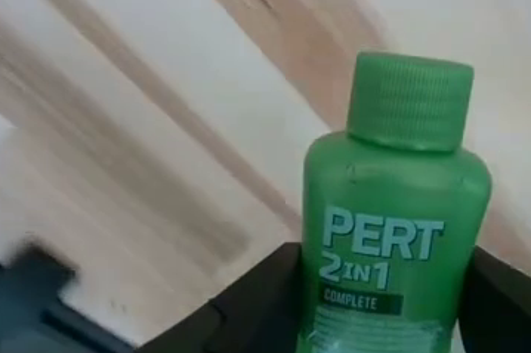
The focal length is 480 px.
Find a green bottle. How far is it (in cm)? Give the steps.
Pixel: (397, 189)
Edge pixels: (302, 246), (468, 260)
Size in pixels = √((468 − 302)² + (260 − 246)²) = 167 px
Physical size ≈ 3.1 cm
Depth = focal length × physical size ÷ size in pixels = 480 × 3.1 ÷ 167 = 8.9 cm
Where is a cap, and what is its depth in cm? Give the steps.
Pixel: (410, 89)
Edge pixels: (352, 94), (466, 110)
Size in pixels = √((466 − 352)² + (110 − 94)²) = 115 px
Physical size ≈ 2.1 cm
Depth = focal length × physical size ÷ size in pixels = 480 × 2.1 ÷ 115 = 8.8 cm
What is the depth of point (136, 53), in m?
0.177
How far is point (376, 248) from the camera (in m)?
0.084
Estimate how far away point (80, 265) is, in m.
0.213
